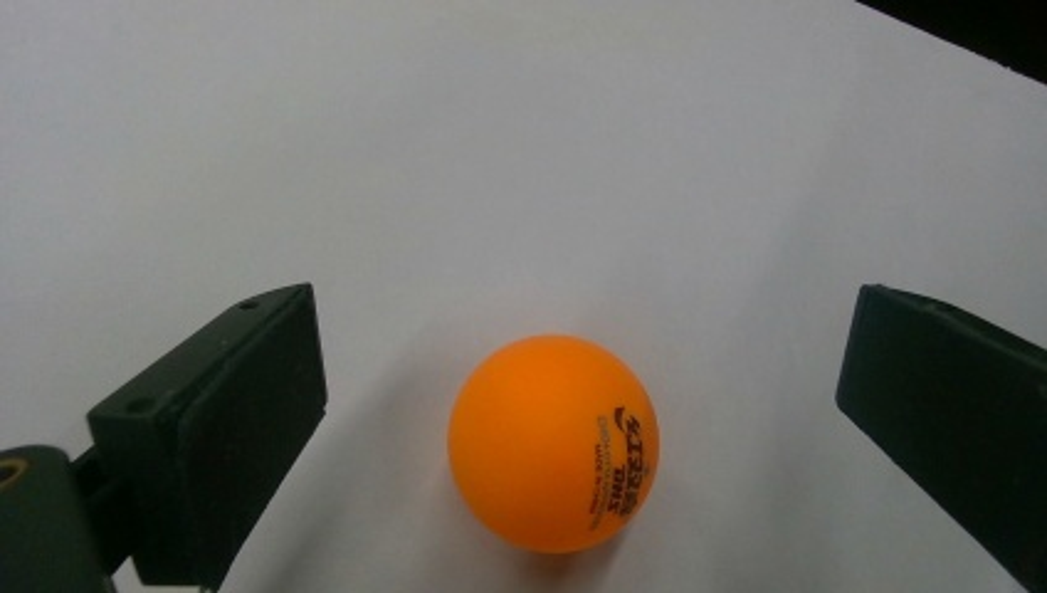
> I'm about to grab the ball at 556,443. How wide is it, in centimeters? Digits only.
3.7
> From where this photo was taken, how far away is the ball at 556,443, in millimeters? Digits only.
86
